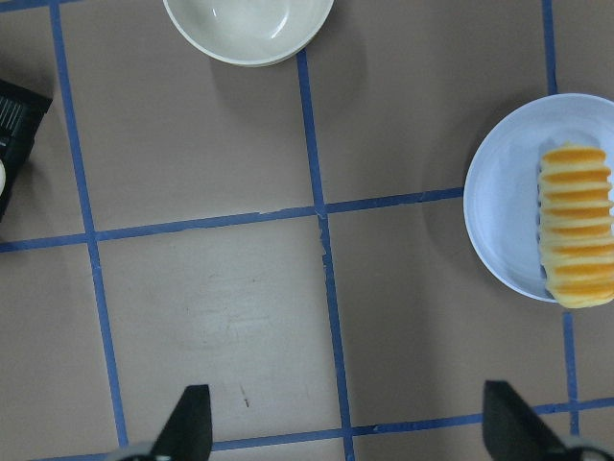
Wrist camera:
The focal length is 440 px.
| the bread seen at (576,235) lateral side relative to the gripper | right |
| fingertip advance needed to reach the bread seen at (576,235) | 24.7 centimetres |
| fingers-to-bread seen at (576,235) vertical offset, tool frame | up: 2.7 centimetres |
